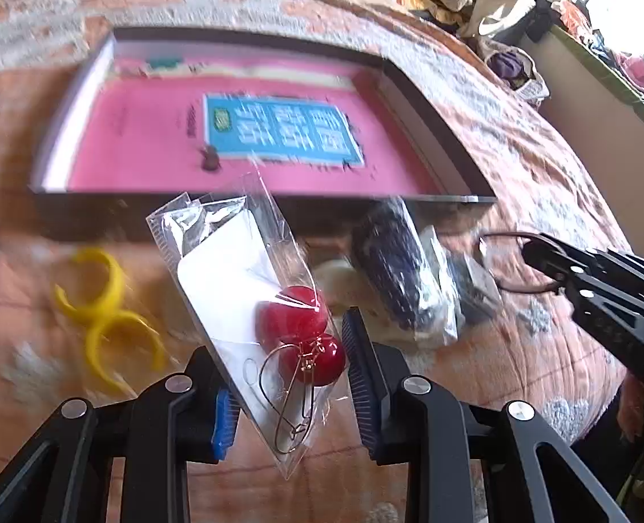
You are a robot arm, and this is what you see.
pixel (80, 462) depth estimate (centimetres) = 4.7
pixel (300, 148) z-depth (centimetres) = 25.2
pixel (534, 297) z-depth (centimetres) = 24.7
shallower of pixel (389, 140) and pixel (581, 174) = pixel (389, 140)
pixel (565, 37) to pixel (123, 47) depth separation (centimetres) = 97.5
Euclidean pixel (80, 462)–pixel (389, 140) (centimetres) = 31.6
